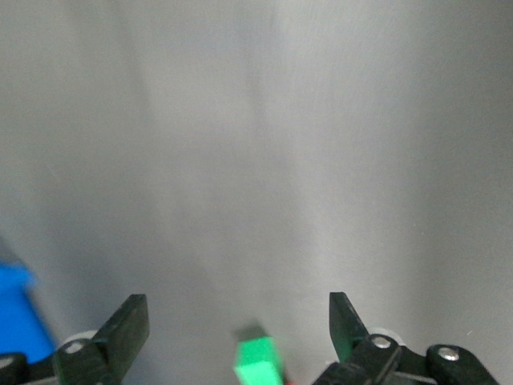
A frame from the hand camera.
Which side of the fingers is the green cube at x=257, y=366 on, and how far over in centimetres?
0.9 centimeters right
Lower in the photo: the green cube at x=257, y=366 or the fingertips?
The green cube at x=257, y=366
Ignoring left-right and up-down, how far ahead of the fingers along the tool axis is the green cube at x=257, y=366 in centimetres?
13.4 centimeters
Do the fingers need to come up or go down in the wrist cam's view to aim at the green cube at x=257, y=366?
Down
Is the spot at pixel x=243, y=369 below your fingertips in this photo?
Yes
